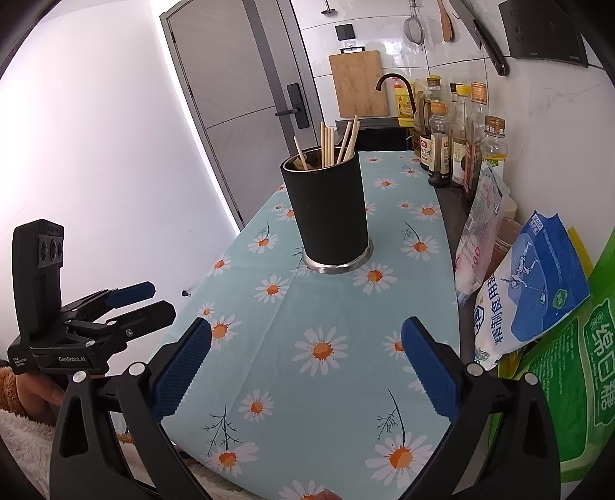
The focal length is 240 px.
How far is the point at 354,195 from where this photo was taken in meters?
0.298

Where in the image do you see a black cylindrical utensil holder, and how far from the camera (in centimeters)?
(328,214), 30.0 centimeters

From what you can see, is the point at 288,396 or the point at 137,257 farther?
the point at 137,257

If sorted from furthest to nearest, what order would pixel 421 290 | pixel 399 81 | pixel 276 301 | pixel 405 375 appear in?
1. pixel 399 81
2. pixel 276 301
3. pixel 421 290
4. pixel 405 375

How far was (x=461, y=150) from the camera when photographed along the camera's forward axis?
36.5cm

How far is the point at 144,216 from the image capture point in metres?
1.218

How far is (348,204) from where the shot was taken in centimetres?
29.9

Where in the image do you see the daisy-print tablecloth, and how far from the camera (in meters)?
(338, 330), 0.281 meters

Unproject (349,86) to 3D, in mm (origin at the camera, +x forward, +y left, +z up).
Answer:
(953, -222, 848)

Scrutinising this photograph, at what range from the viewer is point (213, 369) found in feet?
0.888

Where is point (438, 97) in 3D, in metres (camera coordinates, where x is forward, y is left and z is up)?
(0.420, -0.332, 0.390)

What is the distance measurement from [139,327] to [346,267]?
11.39 inches

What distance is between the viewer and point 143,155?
1132 millimetres

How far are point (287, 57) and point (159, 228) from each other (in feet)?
4.270

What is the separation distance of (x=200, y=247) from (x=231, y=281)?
4.757ft

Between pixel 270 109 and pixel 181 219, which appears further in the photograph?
pixel 181 219

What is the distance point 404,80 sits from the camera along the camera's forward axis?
740mm

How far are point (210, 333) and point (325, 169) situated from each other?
22.1 cm

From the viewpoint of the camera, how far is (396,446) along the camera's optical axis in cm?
15.8
